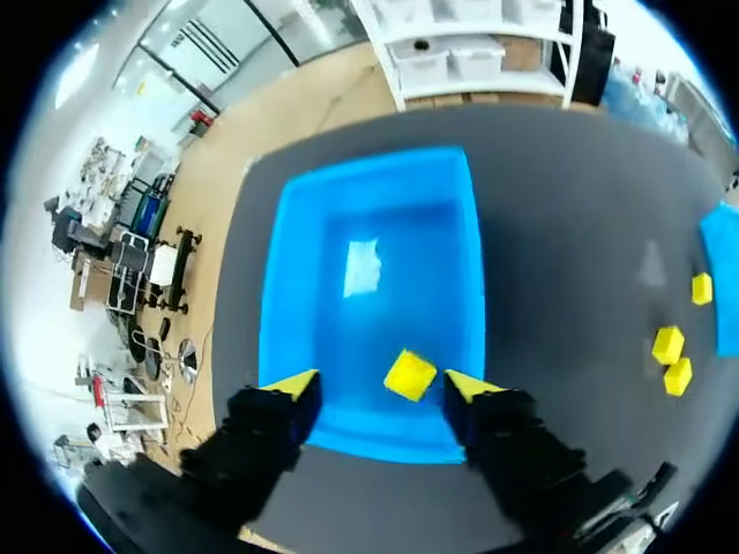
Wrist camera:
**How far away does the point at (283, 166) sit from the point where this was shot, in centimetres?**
32.6 centimetres

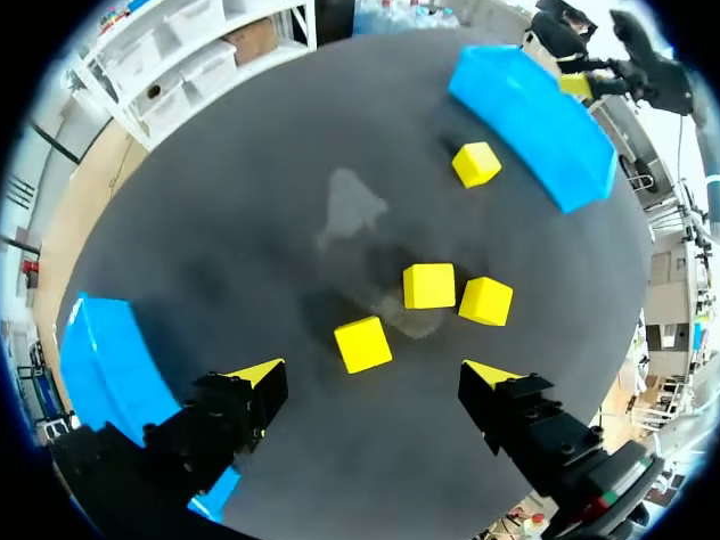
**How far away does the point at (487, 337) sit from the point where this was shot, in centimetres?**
18.2 centimetres

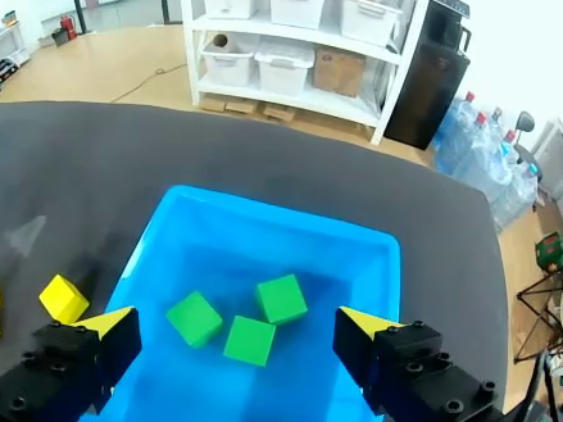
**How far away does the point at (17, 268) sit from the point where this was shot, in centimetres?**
18.7 centimetres

